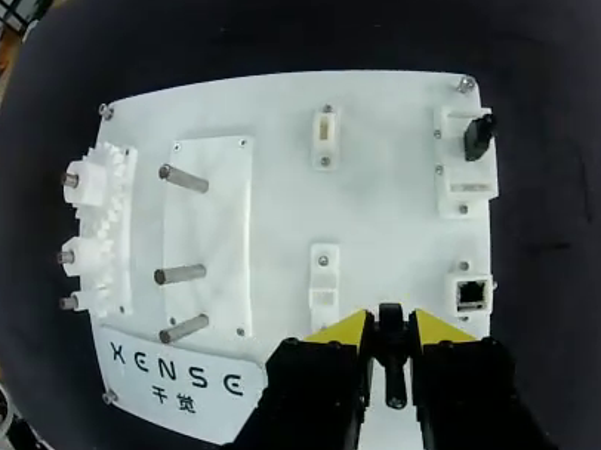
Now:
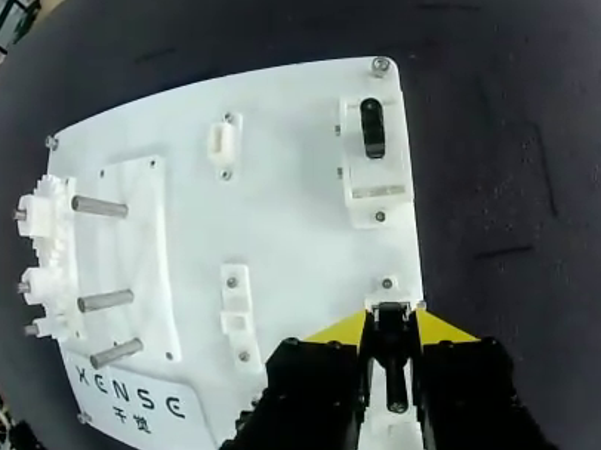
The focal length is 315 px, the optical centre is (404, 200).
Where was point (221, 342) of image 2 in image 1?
[302, 318]
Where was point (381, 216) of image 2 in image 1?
[464, 209]
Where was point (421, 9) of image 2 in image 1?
[491, 35]
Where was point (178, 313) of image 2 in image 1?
[255, 289]
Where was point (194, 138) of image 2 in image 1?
[287, 124]
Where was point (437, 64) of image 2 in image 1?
[505, 86]
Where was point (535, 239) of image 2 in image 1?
[574, 239]
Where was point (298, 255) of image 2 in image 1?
[388, 238]
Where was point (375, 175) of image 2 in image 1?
[468, 174]
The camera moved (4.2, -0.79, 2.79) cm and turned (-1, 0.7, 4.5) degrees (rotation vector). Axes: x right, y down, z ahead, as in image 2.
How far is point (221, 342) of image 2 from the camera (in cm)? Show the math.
Same point in image 1: (302, 318)
Lens distortion: too large to triangulate
Estimated depth ≈ 13.3 cm
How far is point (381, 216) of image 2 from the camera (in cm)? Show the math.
Same point in image 1: (464, 209)
Lens distortion: small
Corrected for the turn = (464, 209) rotated by (1, -0.7, -4.5) degrees = (460, 199)
Parallax in x = 460 − 381 = 79 px
Pixels from centre = 460 − 404 = 56 px
Depth = (focal length × move right − pixels from centre × move ahead) ÷ parallax = (315 × 4.2 − 56 × 2.79) ÷ 79 = (1323 − 156.24) ÷ 79 = 1166.76 ÷ 79 = 14.8 cm
